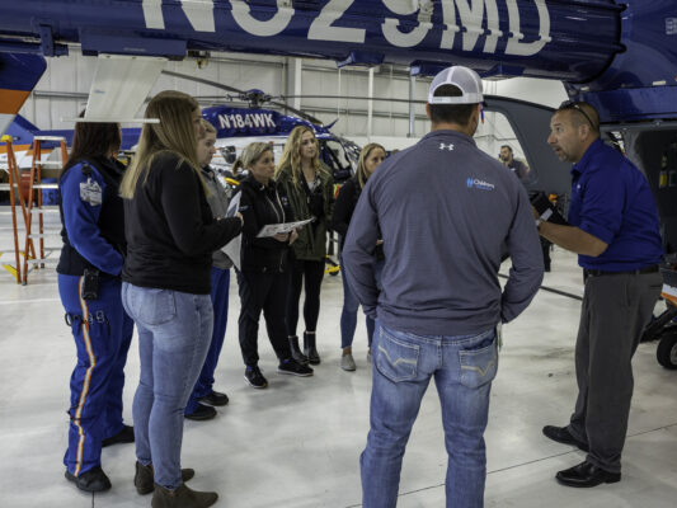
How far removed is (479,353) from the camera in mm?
1760

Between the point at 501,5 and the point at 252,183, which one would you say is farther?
the point at 252,183

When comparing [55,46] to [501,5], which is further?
[501,5]

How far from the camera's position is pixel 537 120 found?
334cm

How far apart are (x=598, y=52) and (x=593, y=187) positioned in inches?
37.5

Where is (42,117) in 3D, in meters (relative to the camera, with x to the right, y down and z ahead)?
(-10.35, -4.77, 20.02)

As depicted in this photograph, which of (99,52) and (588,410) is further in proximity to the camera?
(588,410)

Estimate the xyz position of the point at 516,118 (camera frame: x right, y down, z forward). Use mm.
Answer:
(1017, -774, 3316)

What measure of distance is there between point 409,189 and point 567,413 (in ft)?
7.66

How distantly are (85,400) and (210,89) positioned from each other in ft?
66.4

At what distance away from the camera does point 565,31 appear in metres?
2.81

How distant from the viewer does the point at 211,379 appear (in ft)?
11.1

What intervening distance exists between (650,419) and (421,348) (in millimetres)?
2292

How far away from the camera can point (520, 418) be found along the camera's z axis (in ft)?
10.8

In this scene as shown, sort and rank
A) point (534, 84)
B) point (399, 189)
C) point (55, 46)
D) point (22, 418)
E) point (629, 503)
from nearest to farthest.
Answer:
1. point (399, 189)
2. point (55, 46)
3. point (629, 503)
4. point (22, 418)
5. point (534, 84)

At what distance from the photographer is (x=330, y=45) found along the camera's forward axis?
94.0 inches

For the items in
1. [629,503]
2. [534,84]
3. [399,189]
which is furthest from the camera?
[534,84]

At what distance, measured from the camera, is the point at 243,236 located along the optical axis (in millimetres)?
3480

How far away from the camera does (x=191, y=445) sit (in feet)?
9.50

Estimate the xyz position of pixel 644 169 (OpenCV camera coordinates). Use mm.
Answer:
(2097, -579, 3986)

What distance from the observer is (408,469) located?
2.71 meters

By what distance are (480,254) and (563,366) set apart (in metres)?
2.89

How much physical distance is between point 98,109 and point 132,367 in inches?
96.2
